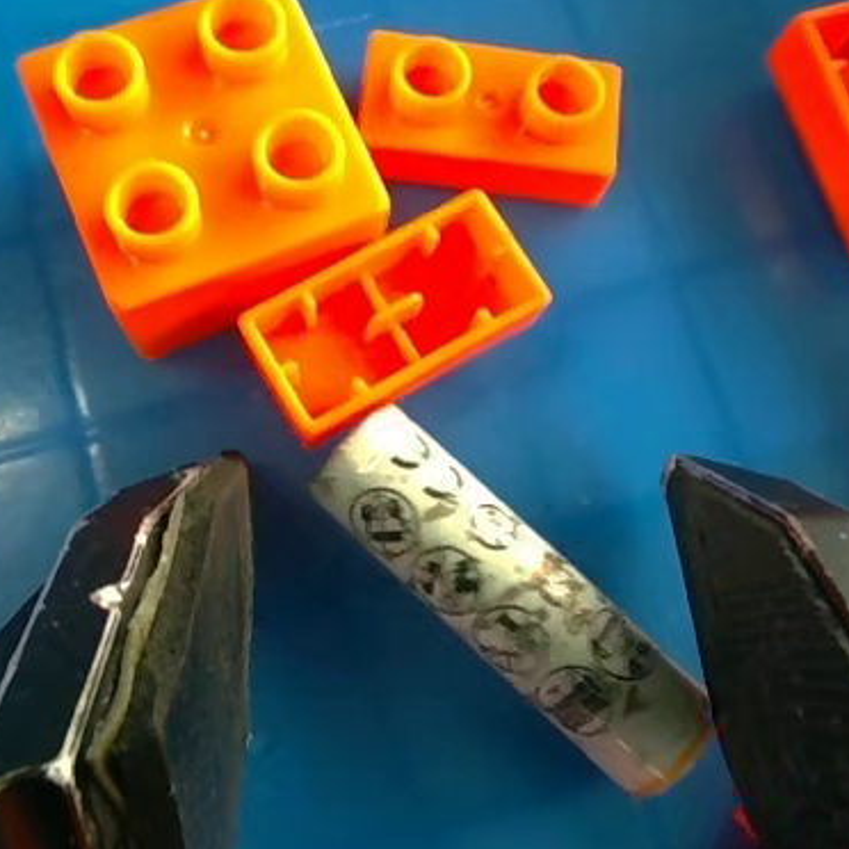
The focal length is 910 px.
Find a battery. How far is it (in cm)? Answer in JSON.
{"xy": [450, 542], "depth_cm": 9.2}
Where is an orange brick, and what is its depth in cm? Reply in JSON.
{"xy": [213, 165], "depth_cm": 9.5}
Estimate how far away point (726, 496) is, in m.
0.090
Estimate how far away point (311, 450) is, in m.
0.106
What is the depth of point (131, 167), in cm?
9.4
